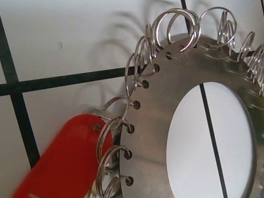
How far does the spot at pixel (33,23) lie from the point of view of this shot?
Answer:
Close to 10.3cm.
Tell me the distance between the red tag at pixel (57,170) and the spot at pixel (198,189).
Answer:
I'd say 8.2cm.
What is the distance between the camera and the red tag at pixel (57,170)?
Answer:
9.6cm, roughly.
